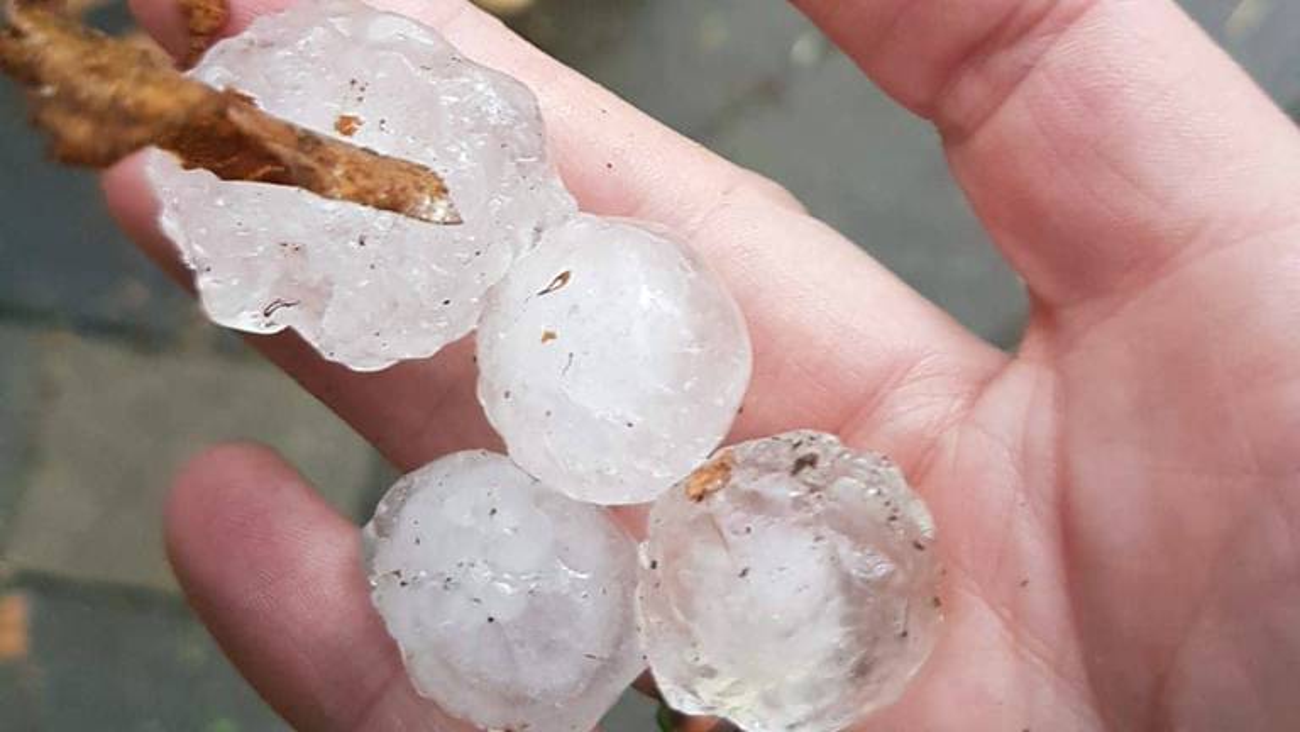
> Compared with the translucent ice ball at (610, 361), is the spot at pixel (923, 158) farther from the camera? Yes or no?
yes
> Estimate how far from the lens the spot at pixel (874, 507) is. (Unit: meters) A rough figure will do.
0.26 meters
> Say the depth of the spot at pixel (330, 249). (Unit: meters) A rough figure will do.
0.26 meters
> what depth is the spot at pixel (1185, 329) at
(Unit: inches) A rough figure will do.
10 inches
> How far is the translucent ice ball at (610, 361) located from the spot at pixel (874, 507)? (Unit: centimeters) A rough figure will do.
4 centimeters
